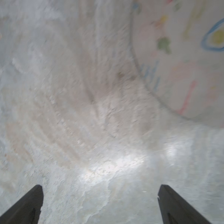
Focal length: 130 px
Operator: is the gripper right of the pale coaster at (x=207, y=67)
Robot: no
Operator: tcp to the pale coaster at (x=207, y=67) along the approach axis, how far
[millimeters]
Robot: 58 millimeters
